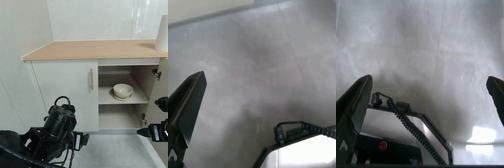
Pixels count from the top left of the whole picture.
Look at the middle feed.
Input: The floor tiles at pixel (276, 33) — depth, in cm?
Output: 75.5 centimeters
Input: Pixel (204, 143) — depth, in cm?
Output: 67.7 centimeters
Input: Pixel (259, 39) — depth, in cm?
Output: 74.8 centimeters
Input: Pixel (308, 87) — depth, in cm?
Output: 71.4 centimeters
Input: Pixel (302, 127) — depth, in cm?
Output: 45.8 centimeters
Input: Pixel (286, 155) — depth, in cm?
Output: 43.7 centimeters
